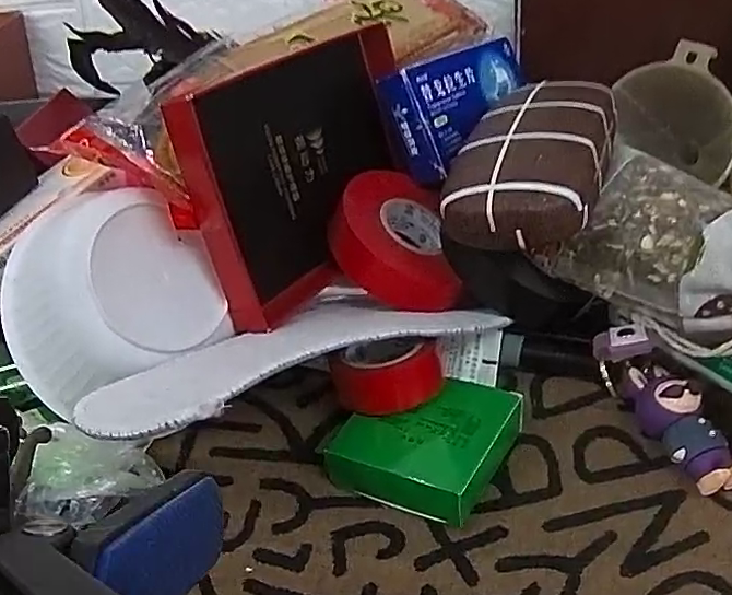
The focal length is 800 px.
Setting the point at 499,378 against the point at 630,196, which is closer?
the point at 630,196

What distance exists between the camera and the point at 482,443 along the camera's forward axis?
0.307 metres

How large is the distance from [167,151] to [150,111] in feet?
0.107

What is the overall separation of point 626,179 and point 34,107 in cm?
35.9

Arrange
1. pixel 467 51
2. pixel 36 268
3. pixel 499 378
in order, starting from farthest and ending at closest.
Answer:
pixel 467 51, pixel 499 378, pixel 36 268

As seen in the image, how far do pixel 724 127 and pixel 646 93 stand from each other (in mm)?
52

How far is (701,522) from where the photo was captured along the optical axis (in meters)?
0.286

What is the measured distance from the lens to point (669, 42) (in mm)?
473

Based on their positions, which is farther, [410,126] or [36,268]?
[410,126]

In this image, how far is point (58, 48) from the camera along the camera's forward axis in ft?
1.920

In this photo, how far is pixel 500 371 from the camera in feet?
1.197

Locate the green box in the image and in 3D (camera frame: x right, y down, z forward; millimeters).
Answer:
(427, 450), at (23, 58, 308)

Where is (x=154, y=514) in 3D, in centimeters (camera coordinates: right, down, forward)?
(-3.0, 3.0, 10.9)

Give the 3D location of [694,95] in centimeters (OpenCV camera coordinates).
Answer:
(18.5, -11.6, 43.0)

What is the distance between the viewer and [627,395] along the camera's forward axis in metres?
0.329

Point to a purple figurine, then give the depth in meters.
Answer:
[679, 417], 0.308 meters

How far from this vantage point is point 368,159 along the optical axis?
0.403 m

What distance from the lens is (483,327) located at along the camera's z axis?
13.43 inches

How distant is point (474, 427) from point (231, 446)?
0.105 meters
